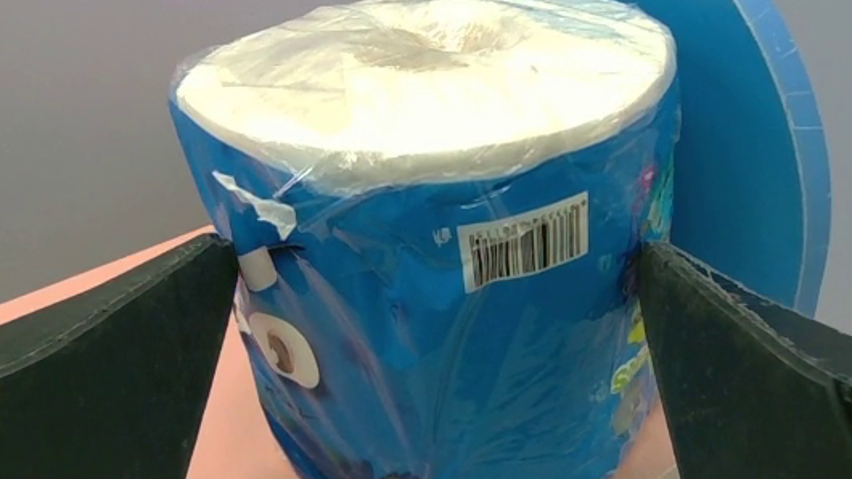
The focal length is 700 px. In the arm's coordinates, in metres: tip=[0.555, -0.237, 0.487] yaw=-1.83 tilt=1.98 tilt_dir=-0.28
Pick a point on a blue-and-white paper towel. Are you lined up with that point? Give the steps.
Blue-and-white paper towel: pixel (433, 294)
Going straight down, the gripper lands at: (433, 253)
Offset right in the picture ~ 0.002 m
Offset up in the picture ~ -0.025 m
Picture right, in the arm's axes = (cos(yaw), sin(yaw)) = (cos(-1.83), sin(-1.83)) = (-0.256, -0.967)
Picture up, in the arm's axes = (-sin(yaw), cos(yaw)) = (0.967, -0.256)
Move = offset right * picture right + offset up * picture up = 0.002 * (-0.256, -0.967) + (-0.025) * (0.967, -0.256) = (-0.025, 0.004) m
Target = tip + move = (0.555, -0.237) + (-0.025, 0.004) = (0.530, -0.233) m
Distance to move = sqrt((-0.025)**2 + 0.004**2) = 0.025 m
Lined up (within 0.02 m)? 0.025 >= 0.02, so no
